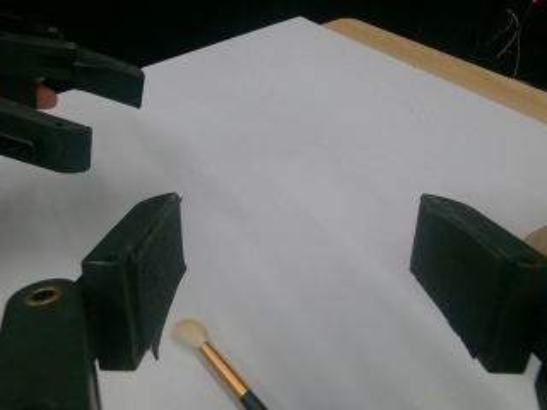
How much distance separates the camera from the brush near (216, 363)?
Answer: I'd estimate 190 mm.
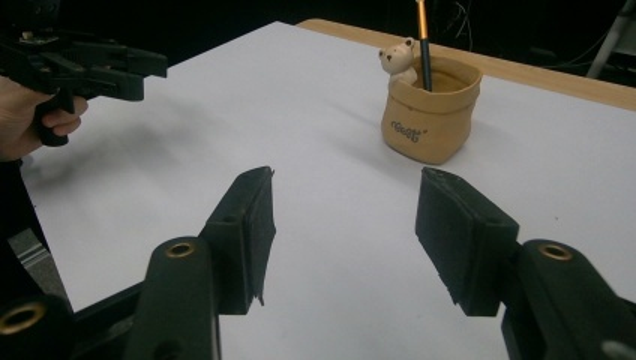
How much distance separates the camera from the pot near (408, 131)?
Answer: I'd estimate 296 mm.
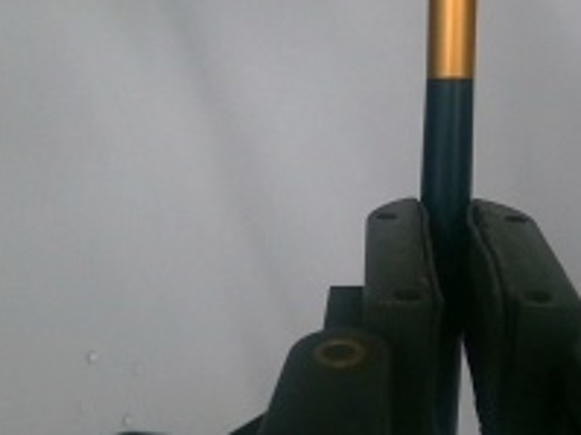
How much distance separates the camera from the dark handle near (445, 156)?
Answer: I'd estimate 87 mm.
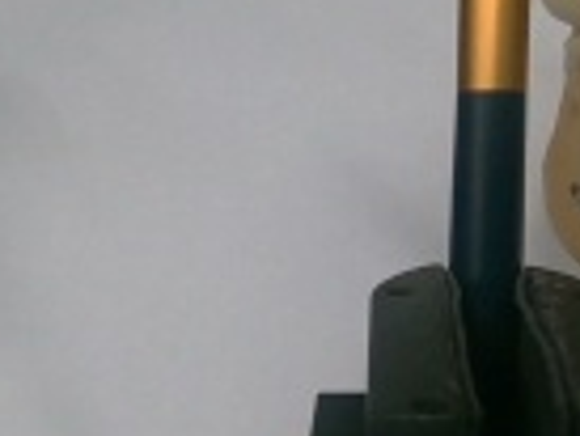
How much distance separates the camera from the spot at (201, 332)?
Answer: I'd estimate 277 mm.
